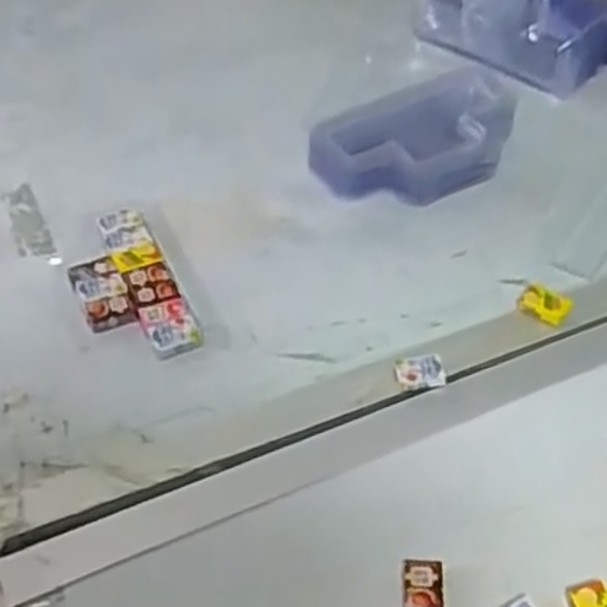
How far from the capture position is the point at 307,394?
0.452m

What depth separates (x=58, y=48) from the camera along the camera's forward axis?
2.350ft

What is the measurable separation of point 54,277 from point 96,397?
0.091 metres

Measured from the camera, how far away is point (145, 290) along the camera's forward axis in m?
0.500

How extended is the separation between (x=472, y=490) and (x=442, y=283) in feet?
0.465

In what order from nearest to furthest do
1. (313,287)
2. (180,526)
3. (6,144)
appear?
(180,526) → (313,287) → (6,144)

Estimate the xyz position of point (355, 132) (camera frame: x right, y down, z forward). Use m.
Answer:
(0.034, -0.109, 0.580)

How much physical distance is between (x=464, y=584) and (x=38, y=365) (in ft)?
0.817

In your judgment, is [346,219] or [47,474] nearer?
[47,474]

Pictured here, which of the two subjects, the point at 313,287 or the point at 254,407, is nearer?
the point at 254,407

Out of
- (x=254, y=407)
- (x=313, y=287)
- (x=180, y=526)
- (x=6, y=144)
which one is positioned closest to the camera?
(x=180, y=526)

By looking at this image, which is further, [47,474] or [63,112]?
[63,112]

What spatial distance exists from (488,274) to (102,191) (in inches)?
9.84

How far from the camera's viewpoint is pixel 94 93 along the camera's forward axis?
672 mm

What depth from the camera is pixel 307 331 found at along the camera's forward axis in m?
0.484

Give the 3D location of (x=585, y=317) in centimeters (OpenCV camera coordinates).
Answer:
(15.7, 0.8, 48.7)

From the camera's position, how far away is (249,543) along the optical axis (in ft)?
1.284

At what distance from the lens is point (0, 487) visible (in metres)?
0.417

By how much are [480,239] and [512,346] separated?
0.084 metres

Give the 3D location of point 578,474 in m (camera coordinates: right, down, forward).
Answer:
(0.132, 0.082, 0.412)

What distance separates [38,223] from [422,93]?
0.257 meters

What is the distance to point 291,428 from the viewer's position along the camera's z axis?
43.6 cm

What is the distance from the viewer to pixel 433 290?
0.504m
